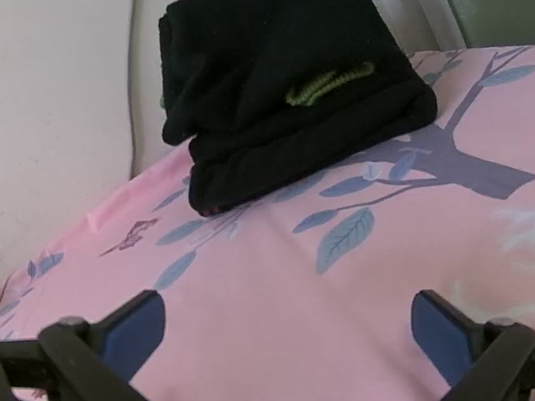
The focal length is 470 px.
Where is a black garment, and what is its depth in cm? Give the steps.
Location: (248, 34)
Edge pixels: (166, 113), (384, 24)
Size in pixels = √((384 - 166)² + (113 - 24)²) = 235 px
True size ≈ 17.5 cm
Distance = focal length × true size / size in pixels = 470 × 17.5 / 235 = 35.0 cm
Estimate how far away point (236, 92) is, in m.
0.342
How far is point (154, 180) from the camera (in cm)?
52.9
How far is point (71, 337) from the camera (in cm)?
7.9
